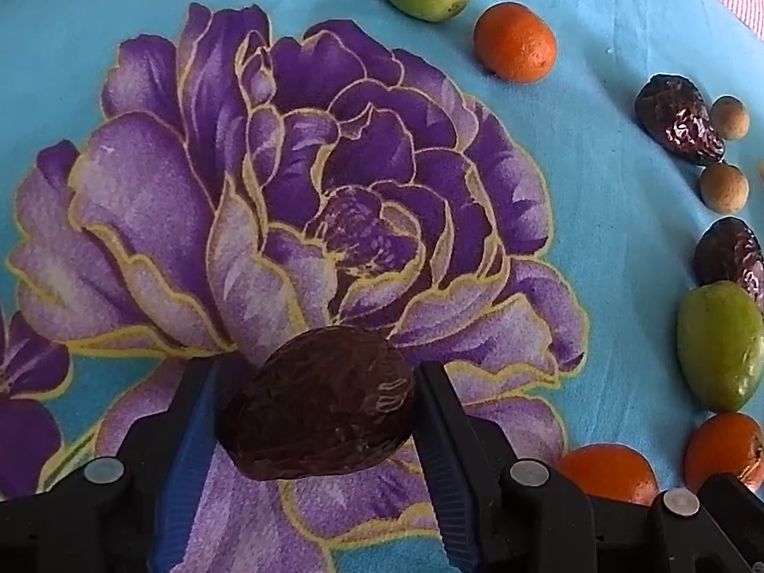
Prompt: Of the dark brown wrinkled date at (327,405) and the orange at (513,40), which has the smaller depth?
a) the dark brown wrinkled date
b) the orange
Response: a

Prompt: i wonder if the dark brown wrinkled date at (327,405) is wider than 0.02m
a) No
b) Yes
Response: b

